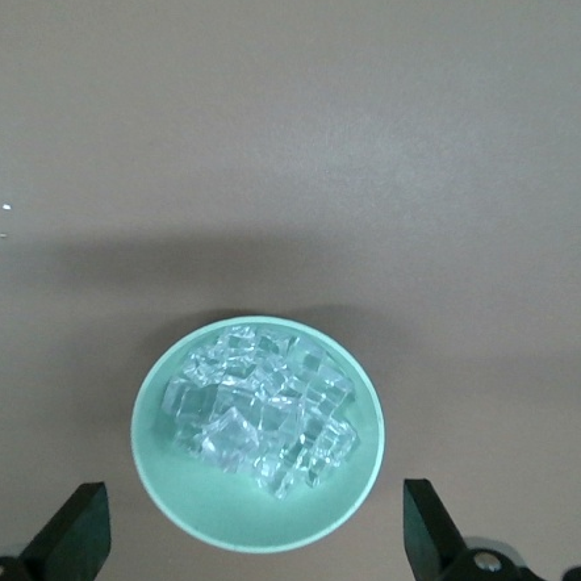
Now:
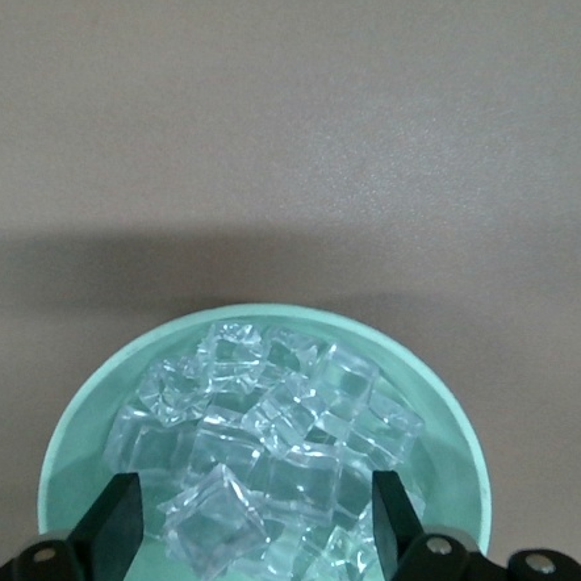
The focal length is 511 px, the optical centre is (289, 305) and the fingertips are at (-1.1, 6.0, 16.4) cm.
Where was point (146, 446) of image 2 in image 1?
[188, 399]
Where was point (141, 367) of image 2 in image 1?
[184, 353]
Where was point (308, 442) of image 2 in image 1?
[284, 396]
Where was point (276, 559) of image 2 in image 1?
[266, 468]
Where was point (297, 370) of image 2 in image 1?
[277, 353]
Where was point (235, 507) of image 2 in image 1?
[241, 431]
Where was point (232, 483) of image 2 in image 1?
[239, 418]
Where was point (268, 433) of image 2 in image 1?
[259, 389]
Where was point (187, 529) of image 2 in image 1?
[213, 441]
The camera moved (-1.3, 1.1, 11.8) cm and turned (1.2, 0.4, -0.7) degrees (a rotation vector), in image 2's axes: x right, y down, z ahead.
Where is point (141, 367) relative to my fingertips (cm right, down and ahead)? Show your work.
In image 1: (184, 353)
Lens distortion: small
Corrected for the turn = (184, 353) rotated by (-1.2, -0.4, 0.7) degrees = (179, 363)
Parallax in x = 179 - 141 = 38 px
Pixels from centre = 179 - 289 = -110 px
Depth = (focal length * move right - pixels from centre * move ahead) / parallax = (511 * (-1.3) - (-110) * 11.8) / 38 = (-664.3 - (-1298)) / 38 = 633.7 / 38 = 16.7 cm
Right of the camera = (x - centre x) * depth / focal length = (141 - 289) * 16.7 / 511 = -4.8 cm
Down from the camera = (y - centre y) * depth / focal length = (367 - 305) * 16.7 / 511 = 2.0 cm
Offset = (right, down, depth) - fingertips = (-4.8, 2.0, 16.7) - (-1.1, 6.0, 16.4) = (-3.7, -4.0, 0.3) cm
Between the fingers? no
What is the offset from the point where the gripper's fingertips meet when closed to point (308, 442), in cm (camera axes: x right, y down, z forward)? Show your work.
In image 1: (284, 396)
Lens distortion: small
Corrected for the turn = (284, 396) rotated by (-1.2, -0.4, 0.7) degrees = (279, 407)
Parallax in y = 407 - 442 = -35 px
Pixels from centre = 407 - 305 = 102 px
Depth = (focal length * move down - pixels from centre * move ahead) / parallax = (511 * 1.1 - 102 * 11.8) / (-35) = (562.1 - 1203.6) / (-35) = -641.5 / (-35) = 18.3 cm
Right of the camera = (x - centre x) * depth / focal length = (308 - 289) * 18.3 / 511 = 0.7 cm
Down from the camera = (y - centre y) * depth / focal length = (442 - 305) * 18.3 / 511 = 4.9 cm
Offset = (right, down, depth) - fingertips = (0.7, 4.9, 18.3) - (-1.1, 6.0, 16.4) = (1.8, -1.1, 1.9) cm
Between the fingers? no
